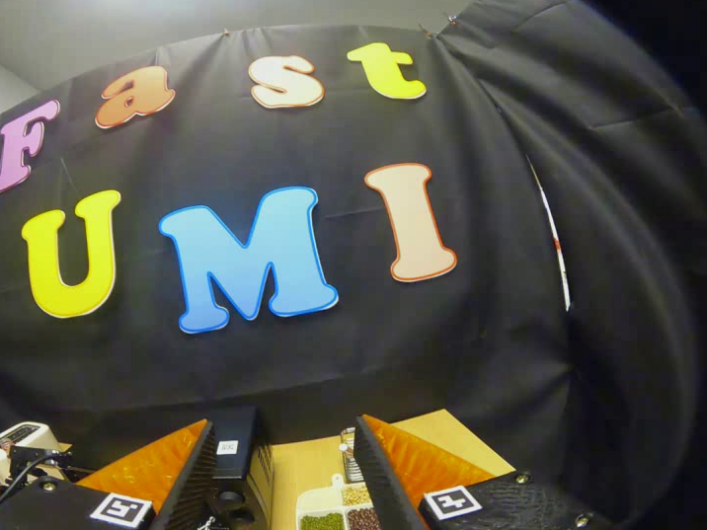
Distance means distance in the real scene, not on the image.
Tell me the distance between point (49, 308) and point (73, 132). 0.546 m
Tell me the distance from the camera to point (310, 297). 0.644 m
Given point (539, 269) and point (104, 367), return the one closer to the camera. Point (104, 367)
Give me the range from the camera to point (216, 525). 0.275 m
Report the depth value at point (49, 308). 0.473 m
How far from the camera would you say point (73, 132) is? 0.519 m
Distance of point (98, 371) relative to point (539, 269)? 1.129 m
the depth at point (98, 371)? 0.510 m
